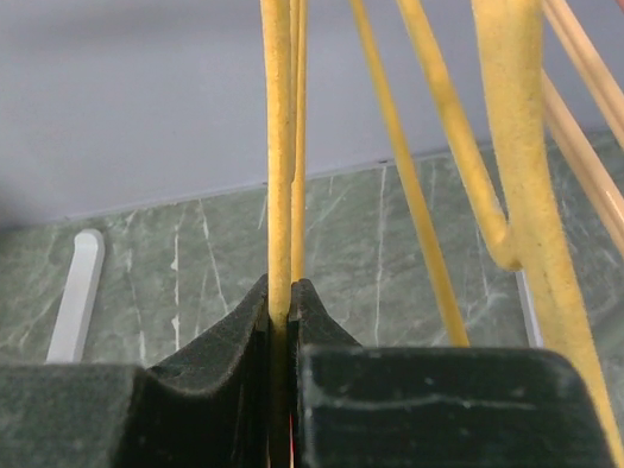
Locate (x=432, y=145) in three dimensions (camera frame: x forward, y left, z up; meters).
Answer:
(0.605, -0.155, 0.114)

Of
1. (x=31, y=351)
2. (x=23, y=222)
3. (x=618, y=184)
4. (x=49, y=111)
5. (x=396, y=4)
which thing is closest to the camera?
(x=396, y=4)

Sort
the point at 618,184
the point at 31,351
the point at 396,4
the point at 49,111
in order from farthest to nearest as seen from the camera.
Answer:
the point at 618,184 → the point at 31,351 → the point at 49,111 → the point at 396,4

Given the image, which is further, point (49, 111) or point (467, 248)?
point (467, 248)

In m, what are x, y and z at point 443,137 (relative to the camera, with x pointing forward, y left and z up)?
(0.597, -0.168, 0.124)

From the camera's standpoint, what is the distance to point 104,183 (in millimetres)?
566

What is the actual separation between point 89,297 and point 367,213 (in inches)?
13.43

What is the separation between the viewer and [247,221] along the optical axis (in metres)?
0.58

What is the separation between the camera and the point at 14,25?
1.260 ft

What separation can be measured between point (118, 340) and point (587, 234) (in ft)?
1.79

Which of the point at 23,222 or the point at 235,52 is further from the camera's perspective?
the point at 23,222

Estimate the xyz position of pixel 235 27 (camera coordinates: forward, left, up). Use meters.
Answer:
(0.420, 0.069, 0.187)

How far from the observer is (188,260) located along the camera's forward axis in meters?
0.56

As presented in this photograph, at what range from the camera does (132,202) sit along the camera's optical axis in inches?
23.64

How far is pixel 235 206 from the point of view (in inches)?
23.30

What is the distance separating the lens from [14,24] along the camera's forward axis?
1.257ft

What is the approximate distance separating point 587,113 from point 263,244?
442 mm

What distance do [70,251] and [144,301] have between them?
0.13 meters

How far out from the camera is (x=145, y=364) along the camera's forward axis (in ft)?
1.64

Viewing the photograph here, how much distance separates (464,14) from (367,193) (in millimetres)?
225

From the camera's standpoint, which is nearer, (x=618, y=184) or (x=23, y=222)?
(x=618, y=184)

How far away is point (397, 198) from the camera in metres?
0.58

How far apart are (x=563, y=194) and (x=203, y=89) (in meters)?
0.43
